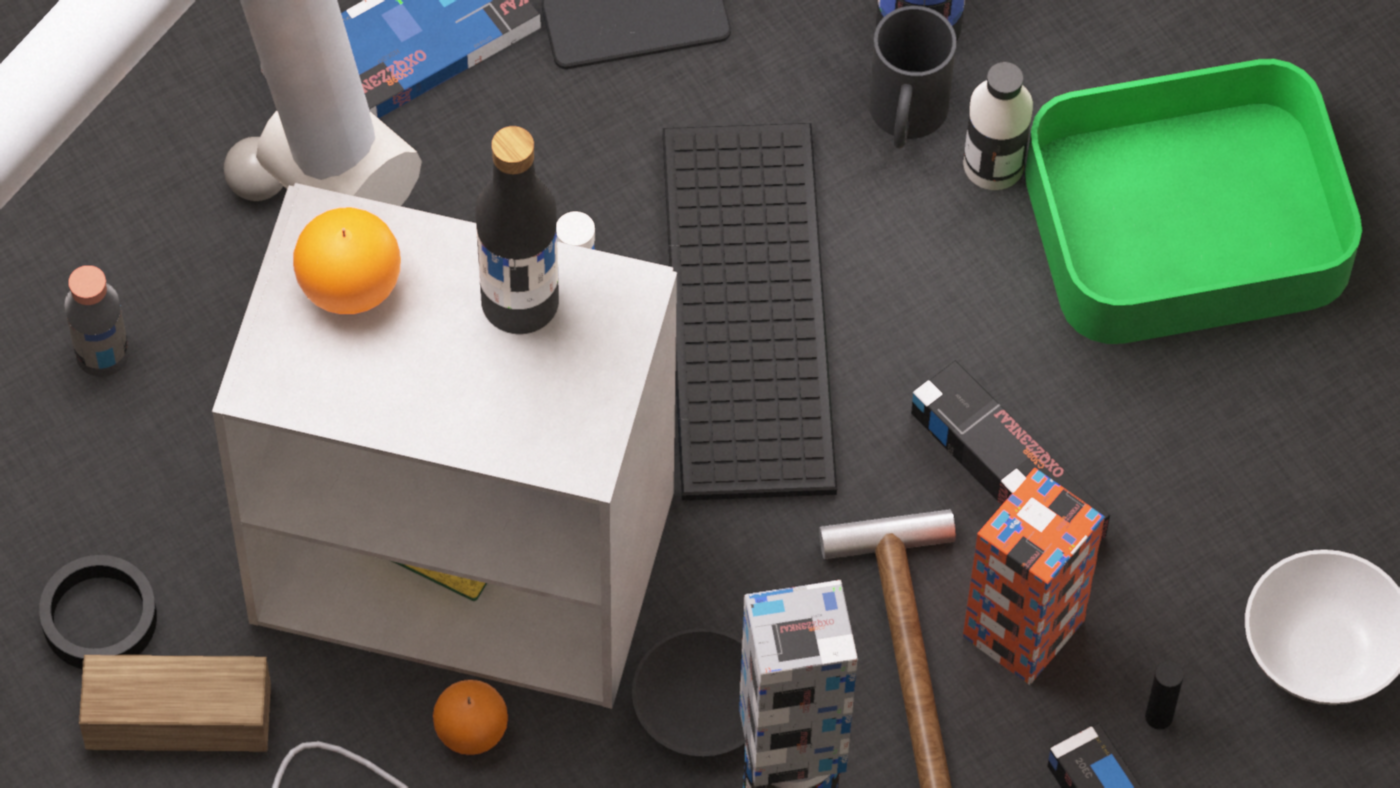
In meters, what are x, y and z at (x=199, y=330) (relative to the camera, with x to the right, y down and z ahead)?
(-0.427, -0.054, 3.989)

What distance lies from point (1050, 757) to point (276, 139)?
80.5 cm

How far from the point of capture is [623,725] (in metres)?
3.821

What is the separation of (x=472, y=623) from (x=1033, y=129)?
0.649m

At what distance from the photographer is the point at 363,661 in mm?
3846

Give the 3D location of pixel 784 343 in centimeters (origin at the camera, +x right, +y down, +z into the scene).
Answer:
(7.2, -4.3, 397.0)

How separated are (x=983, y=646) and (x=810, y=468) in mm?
213

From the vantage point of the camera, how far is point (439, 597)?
386.5 cm

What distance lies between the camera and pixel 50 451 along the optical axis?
393.3 centimetres

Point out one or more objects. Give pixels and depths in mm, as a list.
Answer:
- box (797, 682): 3401 mm

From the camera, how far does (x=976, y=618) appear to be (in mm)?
3815

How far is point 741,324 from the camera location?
13.052ft

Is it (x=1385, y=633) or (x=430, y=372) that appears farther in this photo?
(x=1385, y=633)

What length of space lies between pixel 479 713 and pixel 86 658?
32.2 centimetres

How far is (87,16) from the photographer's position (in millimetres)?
3379

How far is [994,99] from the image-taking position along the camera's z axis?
3.959 metres

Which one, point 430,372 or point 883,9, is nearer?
point 430,372

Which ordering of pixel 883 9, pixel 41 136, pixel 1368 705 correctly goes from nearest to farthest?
pixel 41 136 → pixel 1368 705 → pixel 883 9
